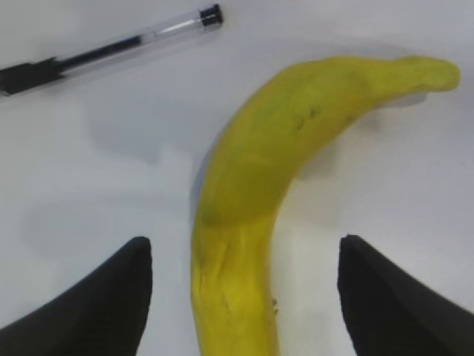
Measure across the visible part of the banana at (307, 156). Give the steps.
Actual size ≈ 12.7 cm
Endpoints: (196, 325), (373, 59)
Size in pixels = √((373 - 196)² + (325 - 59)²) = 320 px
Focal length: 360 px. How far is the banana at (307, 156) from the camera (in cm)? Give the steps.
Depth = focal length · actual size / size in pixels = 360 · 12.7 / 320 = 14.3 cm
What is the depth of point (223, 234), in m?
0.141
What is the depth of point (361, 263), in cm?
9.8
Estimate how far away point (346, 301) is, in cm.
11.0
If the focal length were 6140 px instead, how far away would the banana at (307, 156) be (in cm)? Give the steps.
Depth = focal length · actual size / size in pixels = 6140 · 12.7 / 320 = 243.7 cm
